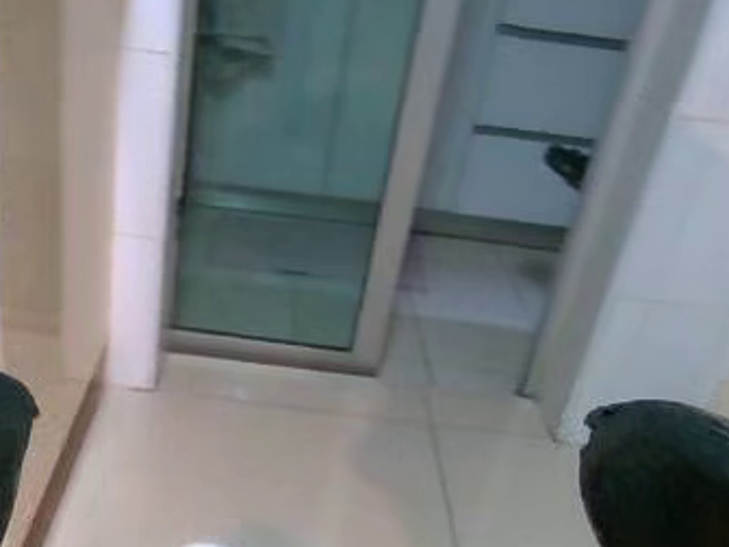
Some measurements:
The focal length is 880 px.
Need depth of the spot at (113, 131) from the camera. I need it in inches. That's 45.3 in.
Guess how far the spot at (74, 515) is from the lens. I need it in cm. Around 107.9 cm.
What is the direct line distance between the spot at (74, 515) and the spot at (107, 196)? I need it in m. Looks like 0.425 m.
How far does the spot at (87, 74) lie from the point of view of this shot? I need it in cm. 96.9 cm.
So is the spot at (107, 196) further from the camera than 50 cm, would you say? yes
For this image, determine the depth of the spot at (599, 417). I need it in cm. Depth: 10.6 cm.
